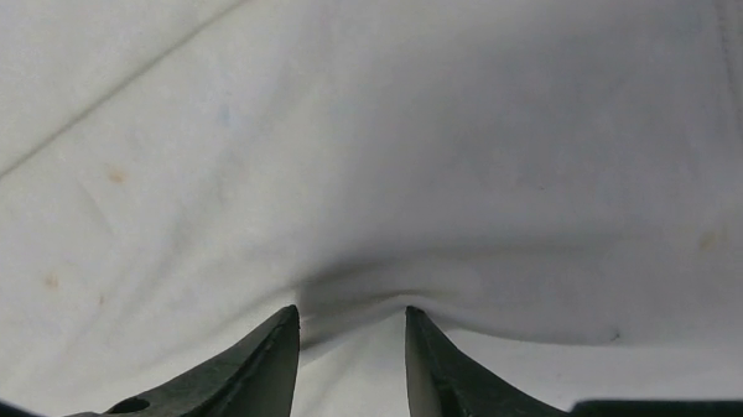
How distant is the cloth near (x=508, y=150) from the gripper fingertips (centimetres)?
6.7
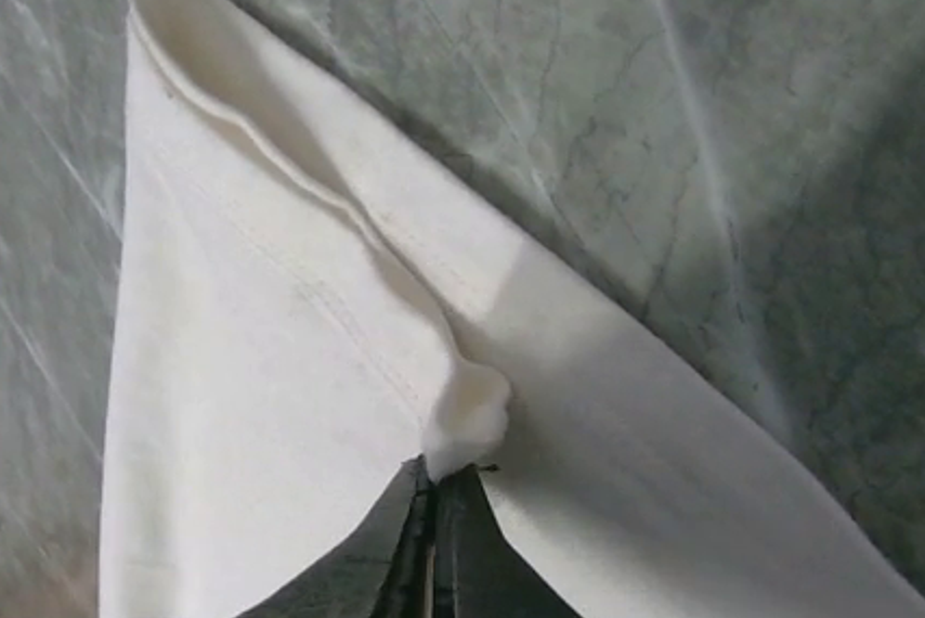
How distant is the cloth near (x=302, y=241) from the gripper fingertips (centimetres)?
5.1
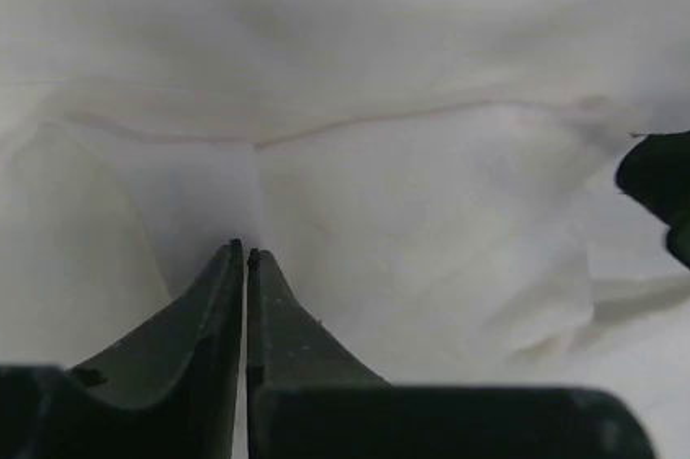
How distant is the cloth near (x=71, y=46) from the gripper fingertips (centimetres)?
6.5
